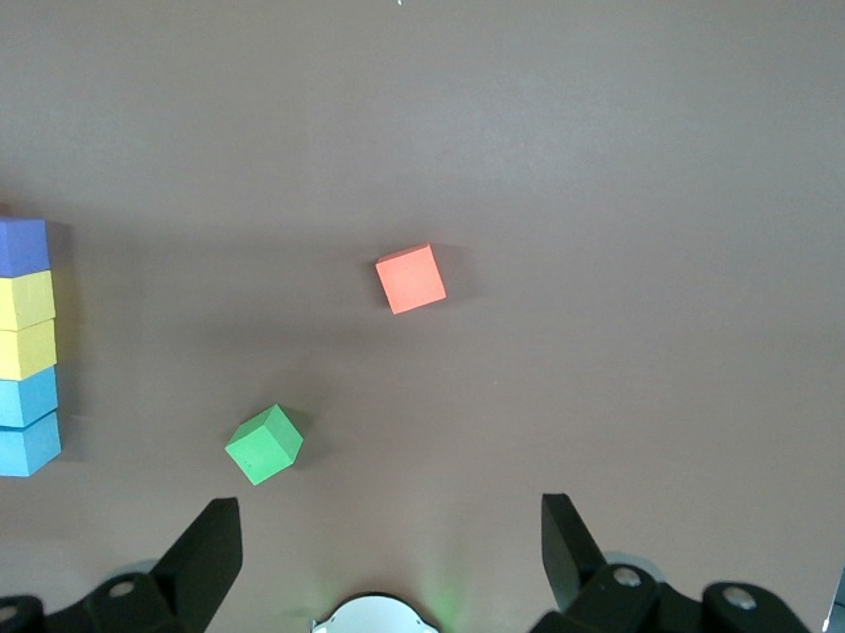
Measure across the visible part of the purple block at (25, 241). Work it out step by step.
True size ≈ 6.2 cm
Edge pixels: (25, 219), (25, 274)
Size in the image = 274 − 219 = 55 px
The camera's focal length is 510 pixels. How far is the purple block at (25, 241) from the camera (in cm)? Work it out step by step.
Depth = focal length × true size ÷ size in the image = 510 × 6.2 ÷ 55 = 57.5 cm
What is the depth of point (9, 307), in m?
0.561
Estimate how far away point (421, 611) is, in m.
0.755
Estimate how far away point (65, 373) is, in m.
0.651
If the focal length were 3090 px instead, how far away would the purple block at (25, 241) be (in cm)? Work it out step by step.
Depth = focal length × true size ÷ size in the image = 3090 × 6.2 ÷ 55 = 348.3 cm
